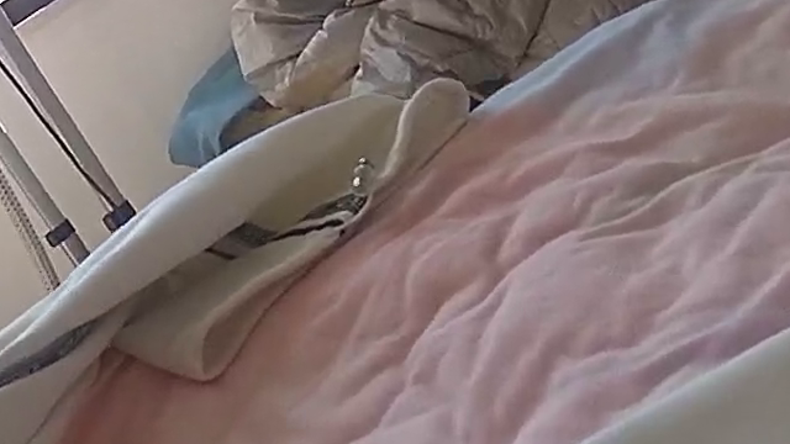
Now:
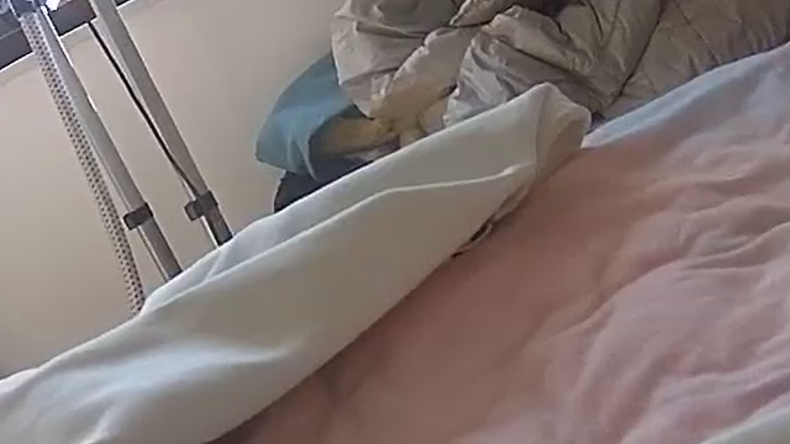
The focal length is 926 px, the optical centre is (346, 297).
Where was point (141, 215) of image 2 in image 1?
[62, 231]
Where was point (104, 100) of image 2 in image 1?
[11, 121]
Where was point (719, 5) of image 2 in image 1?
out of view
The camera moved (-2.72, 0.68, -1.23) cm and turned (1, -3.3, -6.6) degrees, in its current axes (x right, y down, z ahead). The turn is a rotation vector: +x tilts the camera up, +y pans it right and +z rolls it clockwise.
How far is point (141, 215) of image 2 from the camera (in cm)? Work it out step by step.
Same point in image 1: (62, 231)
Lens distortion: too large to triangulate
Depth ≈ 151.2 cm
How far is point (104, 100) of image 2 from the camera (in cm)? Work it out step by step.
Same point in image 1: (11, 121)
Lens distortion: too large to triangulate
Depth ≈ 158.7 cm
